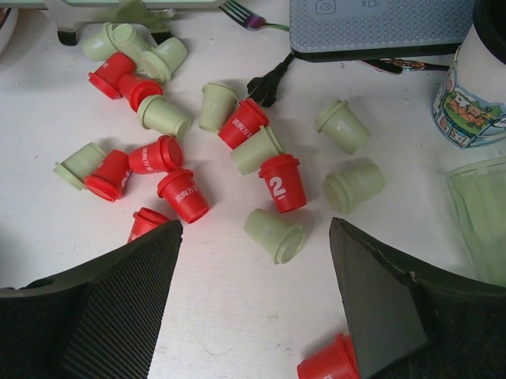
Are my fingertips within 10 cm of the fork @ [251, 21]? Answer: no
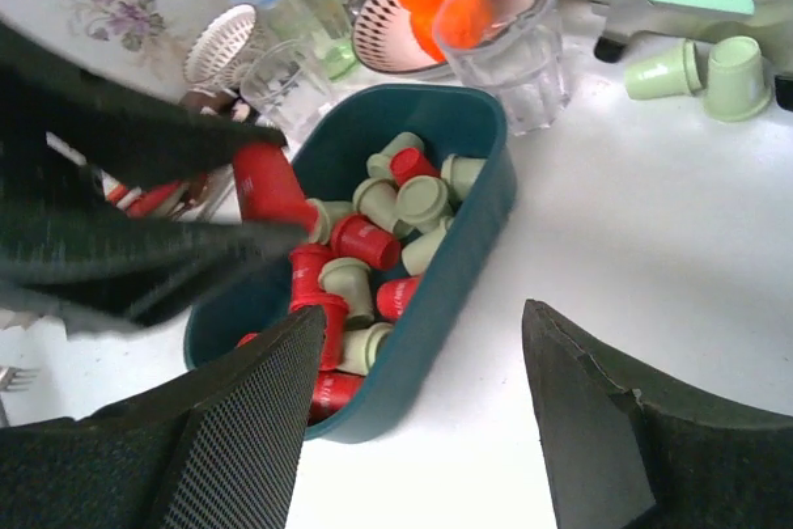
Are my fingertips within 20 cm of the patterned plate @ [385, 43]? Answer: no
